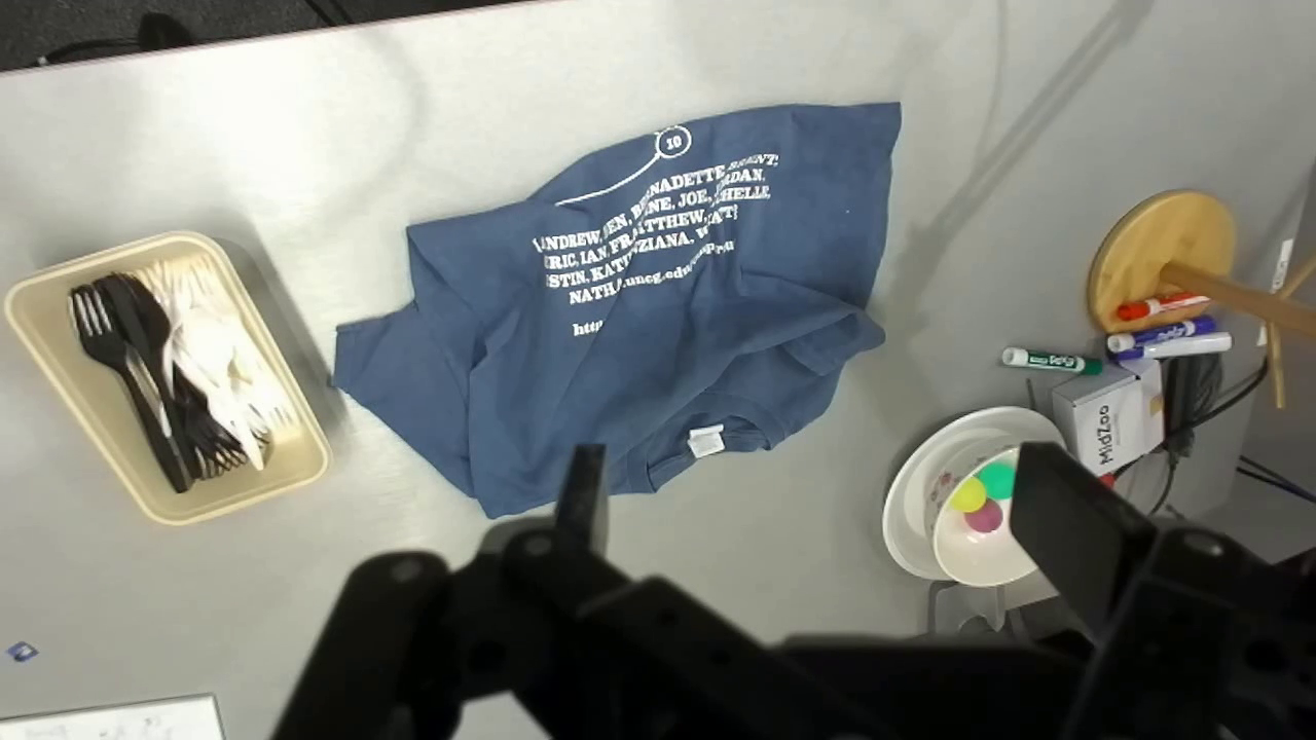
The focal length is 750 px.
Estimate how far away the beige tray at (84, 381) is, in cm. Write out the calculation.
Physical span ≈ 22.5 cm
Edge pixels: (98, 253), (240, 507)
Span in pixels = √((240 - 98)² + (507 - 253)²) = 291 px
Depth = focal length × physical span / span in pixels = 750 × 22.5 / 291 = 58.0 cm
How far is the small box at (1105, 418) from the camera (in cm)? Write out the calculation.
Physical span ≈ 11.7 cm
Edge pixels: (1065, 436), (1161, 396)
Span in pixels = √((1161 - 1065)² + (436 - 396)²) = 104 px
Depth = focal length × physical span / span in pixels = 750 × 11.7 / 104 = 84.4 cm
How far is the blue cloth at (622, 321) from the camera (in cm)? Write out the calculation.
Physical span ≈ 49.2 cm
Edge pixels: (375, 413), (886, 225)
Span in pixels = √((886 - 375)² + (413 - 225)²) = 544 px
Depth = focal length × physical span / span in pixels = 750 × 49.2 / 544 = 67.8 cm
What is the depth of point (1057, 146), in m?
0.708
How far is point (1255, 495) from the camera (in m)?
1.001
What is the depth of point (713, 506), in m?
0.804
